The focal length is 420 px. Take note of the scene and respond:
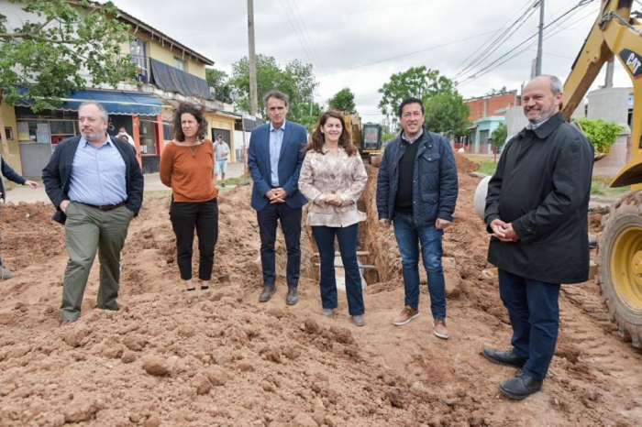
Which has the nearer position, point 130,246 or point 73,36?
point 130,246

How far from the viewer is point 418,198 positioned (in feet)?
11.4

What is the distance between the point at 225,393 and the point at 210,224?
91.4 inches

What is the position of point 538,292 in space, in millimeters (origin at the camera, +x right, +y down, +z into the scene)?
(1375, 501, 2650)

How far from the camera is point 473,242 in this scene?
7.05 meters

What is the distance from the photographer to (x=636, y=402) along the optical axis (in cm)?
285

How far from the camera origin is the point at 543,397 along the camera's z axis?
2768mm

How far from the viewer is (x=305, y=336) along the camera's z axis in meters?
3.38

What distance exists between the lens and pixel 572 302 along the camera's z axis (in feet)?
15.3

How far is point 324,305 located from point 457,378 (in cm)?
143

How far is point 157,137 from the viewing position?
61.8 ft

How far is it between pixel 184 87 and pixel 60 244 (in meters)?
15.9

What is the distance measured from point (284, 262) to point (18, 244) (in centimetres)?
442

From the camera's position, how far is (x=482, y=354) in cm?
333

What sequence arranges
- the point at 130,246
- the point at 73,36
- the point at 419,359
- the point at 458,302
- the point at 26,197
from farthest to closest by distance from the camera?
1. the point at 73,36
2. the point at 26,197
3. the point at 130,246
4. the point at 458,302
5. the point at 419,359

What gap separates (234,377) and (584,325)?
3.44m

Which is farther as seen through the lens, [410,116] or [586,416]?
[410,116]

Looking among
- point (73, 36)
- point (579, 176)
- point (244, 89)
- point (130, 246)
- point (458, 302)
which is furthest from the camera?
point (244, 89)

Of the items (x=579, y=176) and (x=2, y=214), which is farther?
(x=2, y=214)

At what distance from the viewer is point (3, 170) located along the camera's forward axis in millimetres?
5258

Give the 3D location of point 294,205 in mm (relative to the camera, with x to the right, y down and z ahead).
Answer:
(-254, -76, 4086)

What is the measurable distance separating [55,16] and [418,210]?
507 inches

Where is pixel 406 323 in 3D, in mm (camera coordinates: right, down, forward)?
(782, 1008, 3830)
